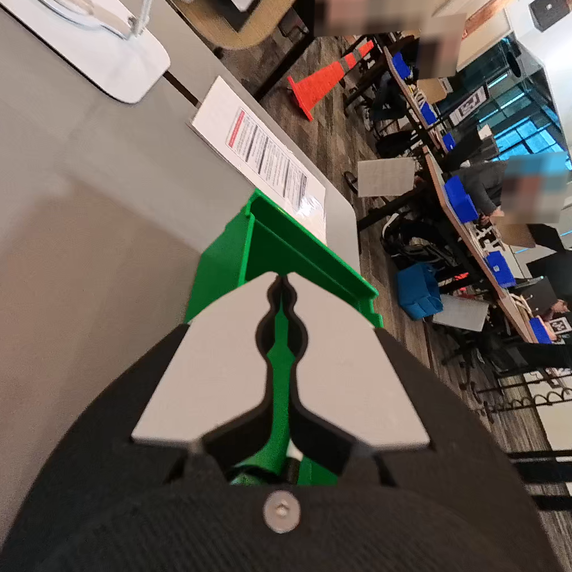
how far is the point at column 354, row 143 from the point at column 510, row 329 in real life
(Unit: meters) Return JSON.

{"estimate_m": 2.57}

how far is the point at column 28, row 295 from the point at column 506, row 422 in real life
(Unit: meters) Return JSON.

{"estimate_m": 4.86}

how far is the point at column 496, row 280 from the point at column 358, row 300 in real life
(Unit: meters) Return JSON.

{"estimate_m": 2.69}

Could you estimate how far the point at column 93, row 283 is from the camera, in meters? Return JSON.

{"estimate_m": 0.25}

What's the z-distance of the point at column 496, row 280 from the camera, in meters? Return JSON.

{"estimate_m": 2.56}

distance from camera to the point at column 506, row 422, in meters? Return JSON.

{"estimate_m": 3.78}

